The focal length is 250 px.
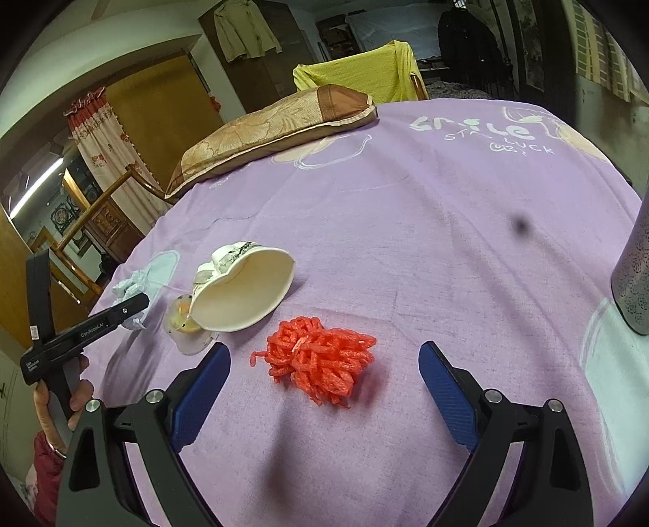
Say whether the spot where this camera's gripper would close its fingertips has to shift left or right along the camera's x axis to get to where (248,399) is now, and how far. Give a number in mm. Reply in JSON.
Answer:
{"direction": "left", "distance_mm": 56}

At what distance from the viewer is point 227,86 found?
5.856ft

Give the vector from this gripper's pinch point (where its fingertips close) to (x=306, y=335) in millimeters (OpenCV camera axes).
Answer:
(-12, -3, 12)

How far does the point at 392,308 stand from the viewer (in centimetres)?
16.2

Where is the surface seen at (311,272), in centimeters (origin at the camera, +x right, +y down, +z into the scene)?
(-1.3, -0.3, 21.3)

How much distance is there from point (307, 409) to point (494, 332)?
12.4cm

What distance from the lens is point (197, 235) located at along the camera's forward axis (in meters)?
0.361

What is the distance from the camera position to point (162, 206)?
5.312ft

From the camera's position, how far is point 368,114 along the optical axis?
432 millimetres

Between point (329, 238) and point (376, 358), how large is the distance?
5.11 inches

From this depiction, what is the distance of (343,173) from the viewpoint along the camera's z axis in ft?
1.057

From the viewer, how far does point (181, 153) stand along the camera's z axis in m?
1.738

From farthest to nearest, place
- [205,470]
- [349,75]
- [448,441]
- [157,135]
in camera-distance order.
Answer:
[157,135] > [349,75] > [205,470] > [448,441]

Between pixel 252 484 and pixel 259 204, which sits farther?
pixel 259 204

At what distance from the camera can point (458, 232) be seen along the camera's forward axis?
180 mm

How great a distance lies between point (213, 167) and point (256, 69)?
196.0 cm

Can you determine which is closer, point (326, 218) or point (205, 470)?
point (205, 470)

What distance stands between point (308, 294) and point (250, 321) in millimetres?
51

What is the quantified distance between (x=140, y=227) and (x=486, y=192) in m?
2.023

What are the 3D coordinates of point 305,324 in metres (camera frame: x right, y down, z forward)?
(-0.013, 0.030, 0.153)

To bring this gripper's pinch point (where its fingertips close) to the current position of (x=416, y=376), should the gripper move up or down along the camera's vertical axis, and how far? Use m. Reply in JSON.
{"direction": "down", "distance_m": 0.021}

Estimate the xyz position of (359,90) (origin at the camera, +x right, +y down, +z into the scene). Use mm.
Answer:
(157, -858, 914)

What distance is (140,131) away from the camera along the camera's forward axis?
1.313 metres

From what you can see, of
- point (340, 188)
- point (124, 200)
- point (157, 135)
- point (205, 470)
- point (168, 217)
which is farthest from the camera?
point (157, 135)

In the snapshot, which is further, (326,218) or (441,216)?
(326,218)

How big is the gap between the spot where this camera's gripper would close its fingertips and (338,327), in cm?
3.9

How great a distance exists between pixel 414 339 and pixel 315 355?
0.209ft
